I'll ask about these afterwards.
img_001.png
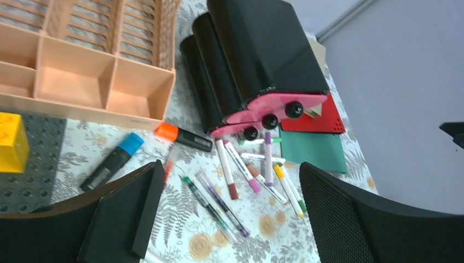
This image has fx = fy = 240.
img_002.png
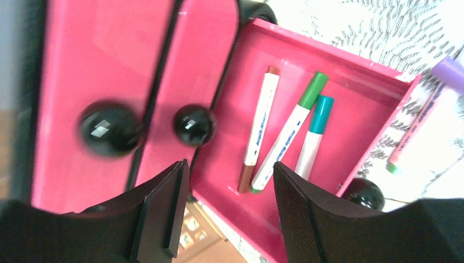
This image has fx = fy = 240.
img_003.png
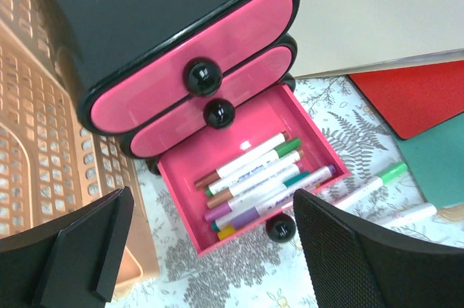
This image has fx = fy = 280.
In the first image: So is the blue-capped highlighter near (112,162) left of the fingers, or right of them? left
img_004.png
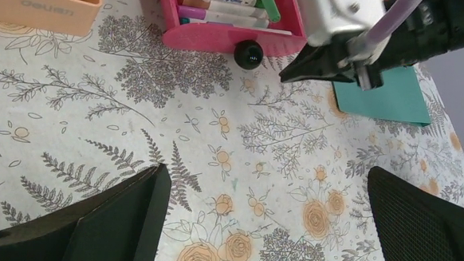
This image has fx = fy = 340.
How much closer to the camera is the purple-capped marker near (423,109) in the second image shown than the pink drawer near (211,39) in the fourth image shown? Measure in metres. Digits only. 0.161
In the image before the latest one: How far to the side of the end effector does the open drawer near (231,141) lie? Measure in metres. right by 0.021
